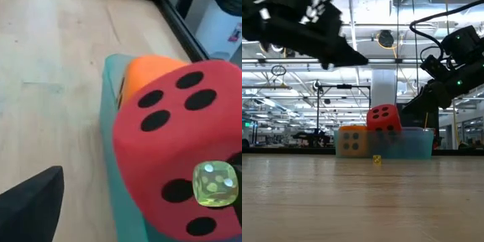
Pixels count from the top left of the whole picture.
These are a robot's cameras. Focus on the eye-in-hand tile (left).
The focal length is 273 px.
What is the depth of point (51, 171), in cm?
9.8
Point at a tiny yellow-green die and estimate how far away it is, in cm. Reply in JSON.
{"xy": [216, 184], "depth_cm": 10.0}
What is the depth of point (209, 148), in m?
0.120
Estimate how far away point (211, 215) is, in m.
0.144
